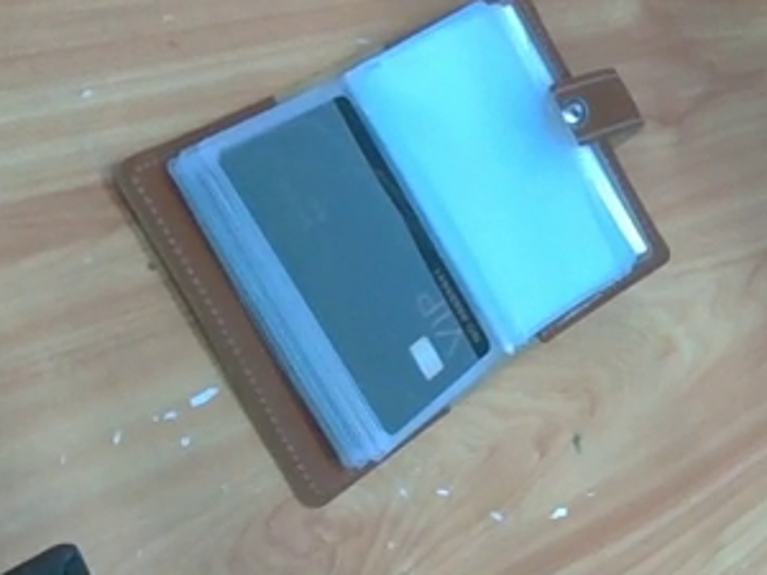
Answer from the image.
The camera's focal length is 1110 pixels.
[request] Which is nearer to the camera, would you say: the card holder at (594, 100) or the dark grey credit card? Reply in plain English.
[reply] Pretty sure it's the dark grey credit card.
